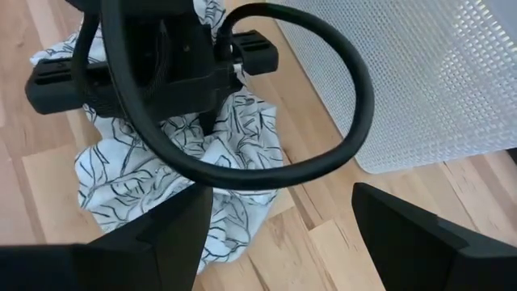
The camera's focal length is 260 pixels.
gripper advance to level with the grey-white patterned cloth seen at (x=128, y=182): 4.4 in
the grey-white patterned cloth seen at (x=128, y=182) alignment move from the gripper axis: left: 5.0 in, down: 2.2 in
